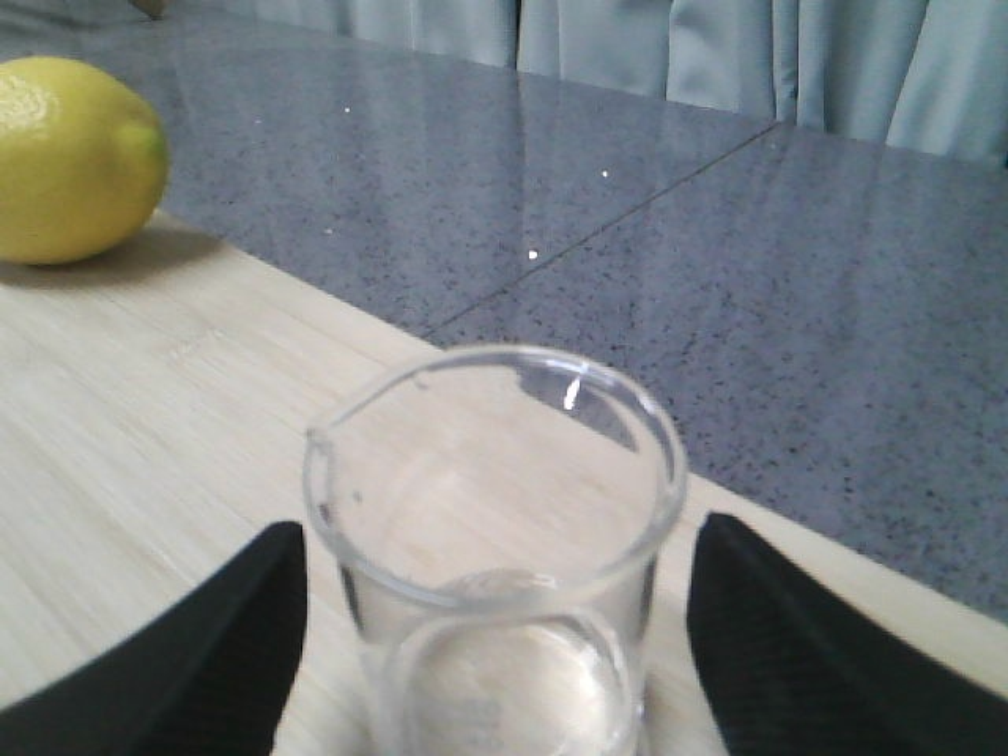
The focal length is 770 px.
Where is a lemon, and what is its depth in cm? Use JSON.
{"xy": [82, 140], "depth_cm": 23.1}
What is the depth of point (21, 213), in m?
0.233
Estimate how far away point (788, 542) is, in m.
0.160
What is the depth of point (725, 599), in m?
0.102
